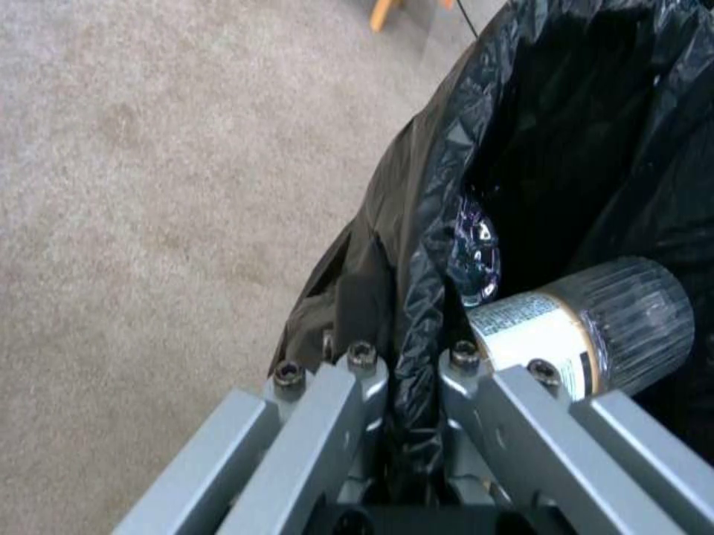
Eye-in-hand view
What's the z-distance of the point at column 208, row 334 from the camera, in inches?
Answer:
Roughly 18.7 inches.
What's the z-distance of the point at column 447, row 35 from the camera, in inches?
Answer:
Roughly 45.1 inches.
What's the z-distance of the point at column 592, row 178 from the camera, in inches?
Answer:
Roughly 7.1 inches.
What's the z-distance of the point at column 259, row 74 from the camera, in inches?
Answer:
Roughly 27.8 inches.
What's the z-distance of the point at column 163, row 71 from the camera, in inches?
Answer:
Roughly 23.9 inches.
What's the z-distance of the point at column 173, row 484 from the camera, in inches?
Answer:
Roughly 2.5 inches.
